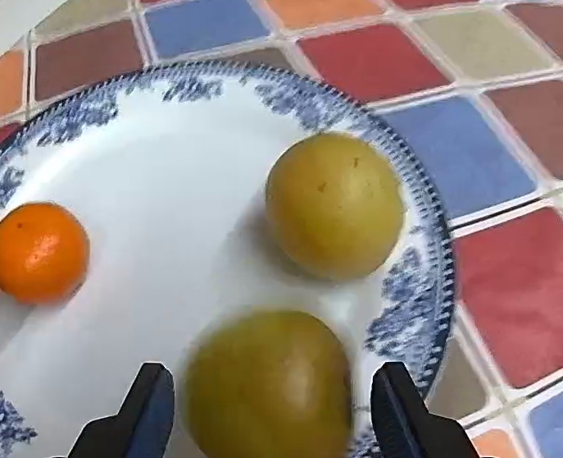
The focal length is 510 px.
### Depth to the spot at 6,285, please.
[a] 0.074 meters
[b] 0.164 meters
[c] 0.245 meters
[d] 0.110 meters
[b] 0.164 meters

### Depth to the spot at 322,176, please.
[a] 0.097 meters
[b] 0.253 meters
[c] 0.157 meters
[c] 0.157 meters

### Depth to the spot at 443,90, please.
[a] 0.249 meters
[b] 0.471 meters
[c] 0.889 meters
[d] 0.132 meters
[a] 0.249 meters

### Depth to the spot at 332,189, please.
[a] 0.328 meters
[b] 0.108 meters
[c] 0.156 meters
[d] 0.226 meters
[c] 0.156 meters

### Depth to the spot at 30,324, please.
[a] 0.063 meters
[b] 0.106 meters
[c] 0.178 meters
[c] 0.178 meters

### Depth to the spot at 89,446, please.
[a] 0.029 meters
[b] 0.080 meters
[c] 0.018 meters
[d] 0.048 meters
[b] 0.080 meters

